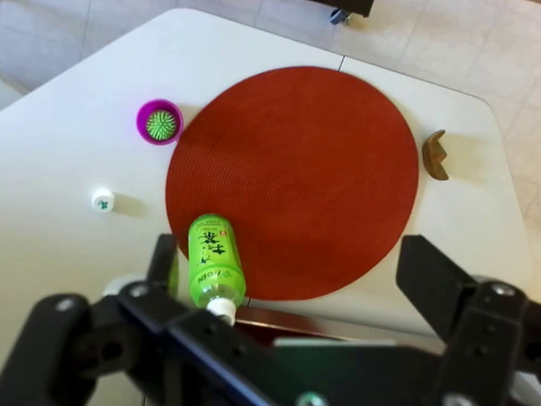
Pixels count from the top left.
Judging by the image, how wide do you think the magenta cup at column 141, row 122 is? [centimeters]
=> 6.0 centimeters
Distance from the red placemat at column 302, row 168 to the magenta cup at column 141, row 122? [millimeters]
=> 232 millimeters
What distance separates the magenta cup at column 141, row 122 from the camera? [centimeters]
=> 52.3 centimeters
